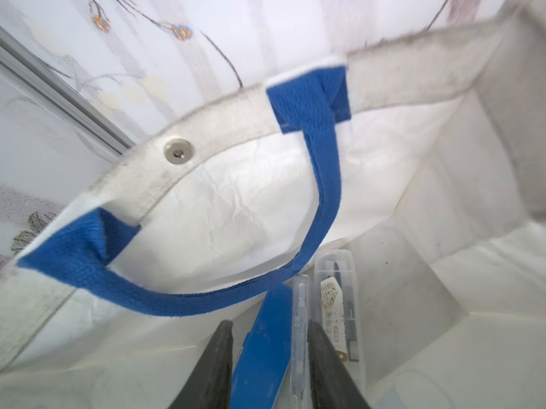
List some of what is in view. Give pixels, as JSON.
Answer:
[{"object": "blue compass set case", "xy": [266, 347]}, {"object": "clear case", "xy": [338, 301]}]

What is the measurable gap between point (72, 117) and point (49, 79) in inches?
2.21

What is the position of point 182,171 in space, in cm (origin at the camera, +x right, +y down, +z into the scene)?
(-5.2, -1.8, 13.0)

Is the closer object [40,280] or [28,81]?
[40,280]

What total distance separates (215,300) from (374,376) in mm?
176

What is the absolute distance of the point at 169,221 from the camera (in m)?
0.139

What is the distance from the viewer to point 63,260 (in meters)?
0.102

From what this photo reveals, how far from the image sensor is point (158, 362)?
21.1 cm

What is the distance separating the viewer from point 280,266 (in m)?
0.249

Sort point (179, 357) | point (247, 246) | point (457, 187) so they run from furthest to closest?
point (179, 357) → point (247, 246) → point (457, 187)

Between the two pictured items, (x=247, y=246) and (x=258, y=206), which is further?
(x=247, y=246)

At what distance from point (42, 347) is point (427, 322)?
1.004ft

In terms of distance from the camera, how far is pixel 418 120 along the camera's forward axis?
11.9 cm

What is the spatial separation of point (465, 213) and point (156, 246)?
17.6cm

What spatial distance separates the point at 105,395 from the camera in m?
0.148

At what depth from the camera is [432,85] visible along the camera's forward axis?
10.3cm

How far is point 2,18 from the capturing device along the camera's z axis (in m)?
0.276

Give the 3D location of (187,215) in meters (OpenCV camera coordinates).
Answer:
(-0.055, 0.007, 0.147)
